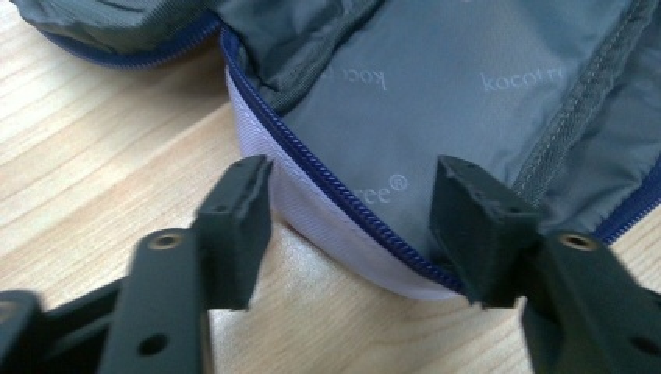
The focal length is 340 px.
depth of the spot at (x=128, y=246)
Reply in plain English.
The z-distance from the camera to the spot at (x=128, y=246) is 11.5 centimeters.
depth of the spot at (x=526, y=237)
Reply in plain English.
The z-distance from the camera to the spot at (x=526, y=237) is 7.1 centimeters.
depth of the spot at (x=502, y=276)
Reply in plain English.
The z-distance from the camera to the spot at (x=502, y=276) is 7.5 centimeters.
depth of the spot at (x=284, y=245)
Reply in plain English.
The z-distance from the camera to the spot at (x=284, y=245) is 11.8 centimeters.
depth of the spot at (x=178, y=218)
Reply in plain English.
The z-distance from the camera to the spot at (x=178, y=218) is 11.9 centimeters.
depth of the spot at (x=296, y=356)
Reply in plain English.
The z-distance from the camera to the spot at (x=296, y=356) is 10.8 centimeters.
